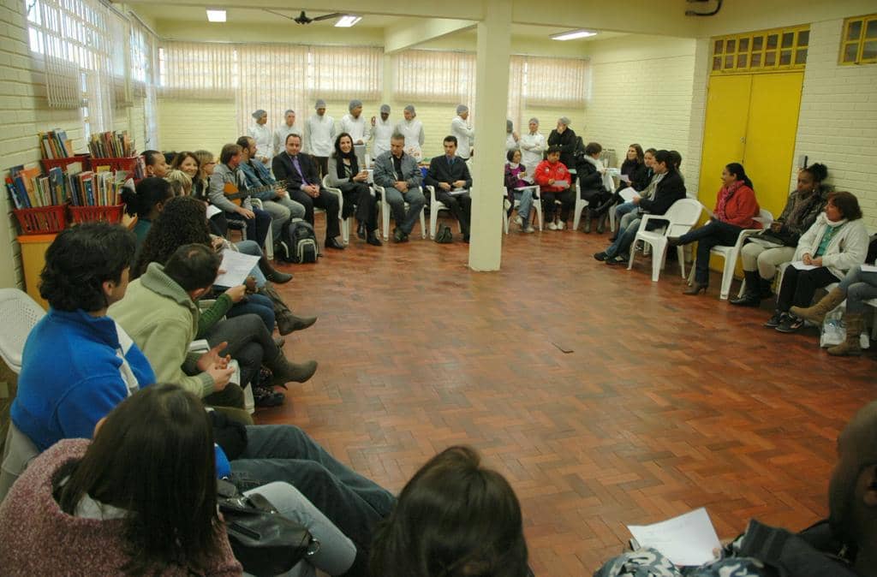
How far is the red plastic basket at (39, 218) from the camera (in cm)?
435.2
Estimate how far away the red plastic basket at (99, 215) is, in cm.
459.0
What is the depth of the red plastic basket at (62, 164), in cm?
480.1
